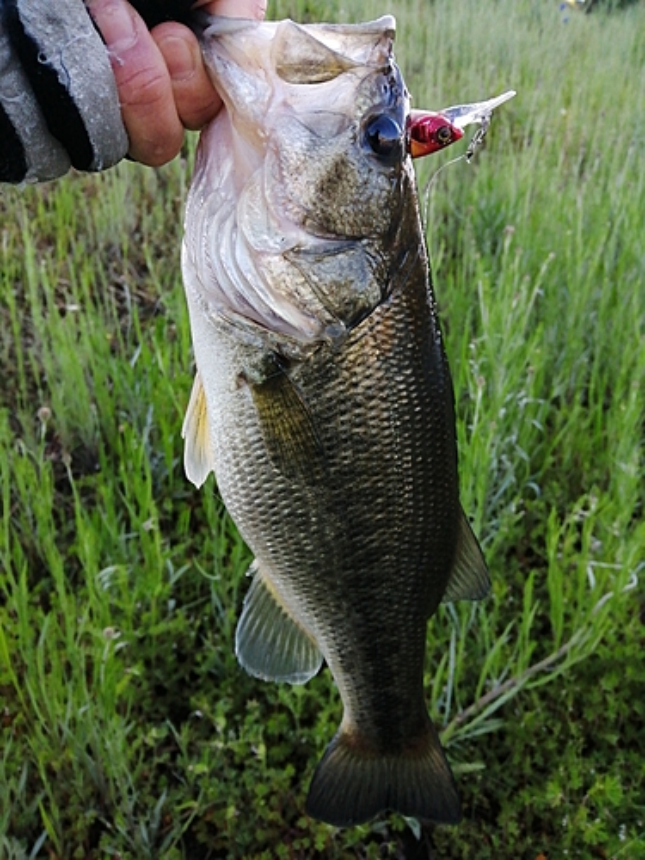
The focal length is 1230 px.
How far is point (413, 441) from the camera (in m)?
0.546
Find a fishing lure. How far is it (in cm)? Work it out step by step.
Pixel: (451, 126)
Edges: (408, 141), (515, 93)
Apparent span = √((515 − 408)² + (141 − 93)²) = 117 px
Real span ≈ 5.1 cm
Distance from the camera = focal length × real span ÷ apparent span = 1230 × 5.1 ÷ 117 = 53.6 cm
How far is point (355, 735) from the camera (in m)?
0.615
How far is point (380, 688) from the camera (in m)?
0.602
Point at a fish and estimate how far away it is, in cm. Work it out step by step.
Pixel: (327, 394)
Edges: (279, 23), (375, 814)
Apparent span = √((375 − 279)² + (814 − 23)²) = 797 px
Real span ≈ 34.8 cm
Distance from the camera = focal length × real span ÷ apparent span = 1230 × 34.8 ÷ 797 = 53.7 cm
